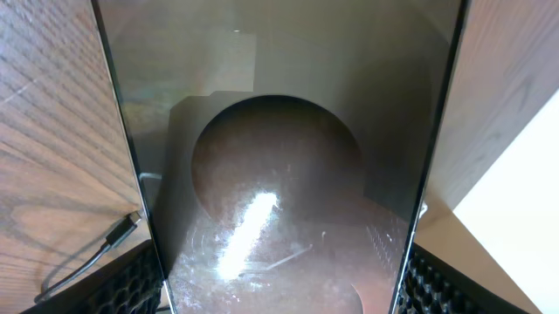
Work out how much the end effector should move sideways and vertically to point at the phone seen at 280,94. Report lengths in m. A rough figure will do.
Adjust 0.00 metres right and 0.06 metres up.
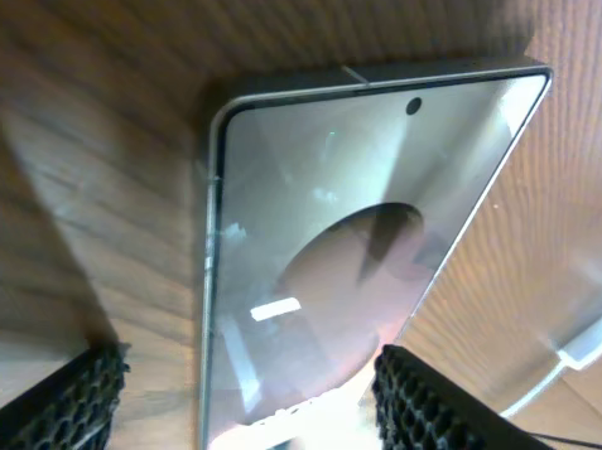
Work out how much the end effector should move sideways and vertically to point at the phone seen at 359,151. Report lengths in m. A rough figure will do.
Adjust 0.02 metres right and 0.05 metres up.
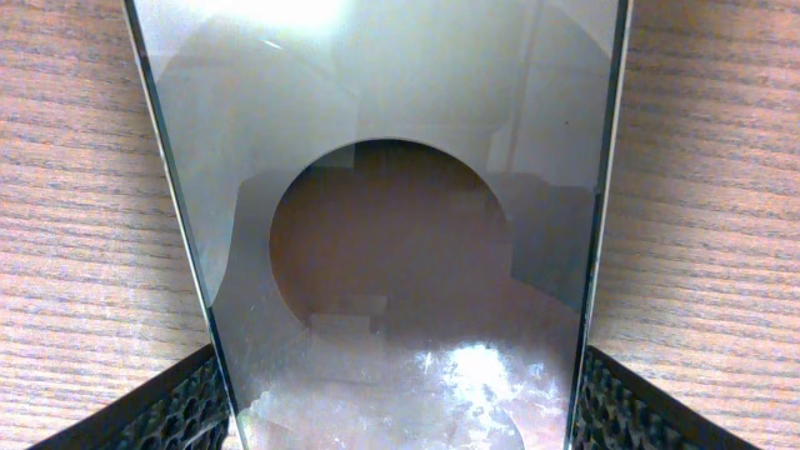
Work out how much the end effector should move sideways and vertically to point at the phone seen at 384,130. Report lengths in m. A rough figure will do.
Adjust 0.00 metres left and 0.06 metres up.
